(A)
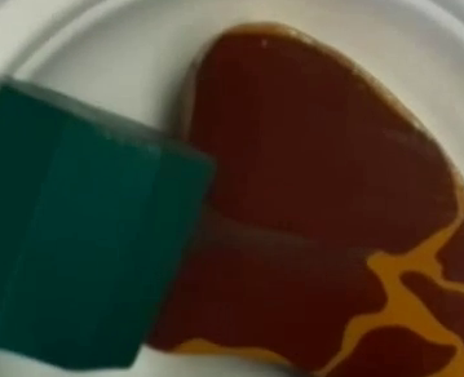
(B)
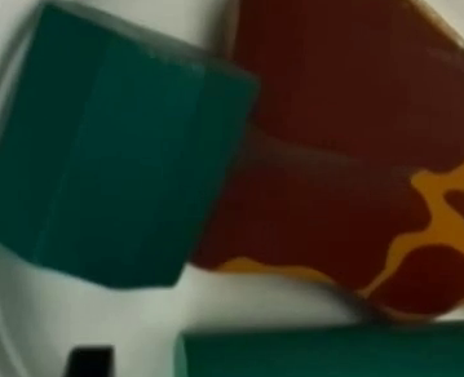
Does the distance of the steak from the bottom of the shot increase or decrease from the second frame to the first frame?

decrease

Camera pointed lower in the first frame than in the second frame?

no

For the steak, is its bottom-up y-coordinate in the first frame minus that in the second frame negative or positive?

negative

